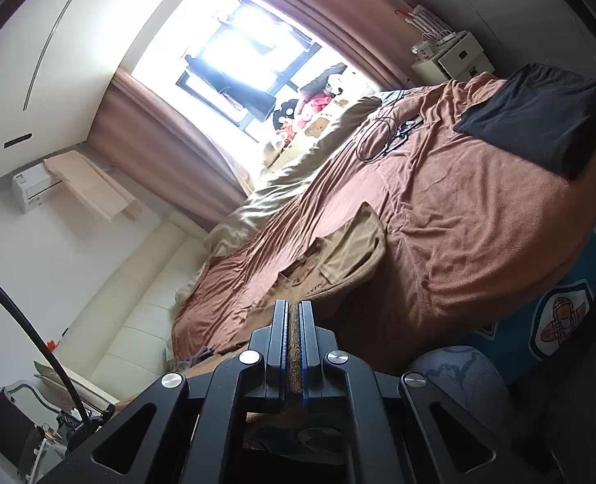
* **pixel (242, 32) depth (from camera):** 5.9 ft.
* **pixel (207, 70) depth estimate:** 5.5 ft.
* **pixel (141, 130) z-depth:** 5.3 ft.
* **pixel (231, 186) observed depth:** 6.3 ft.
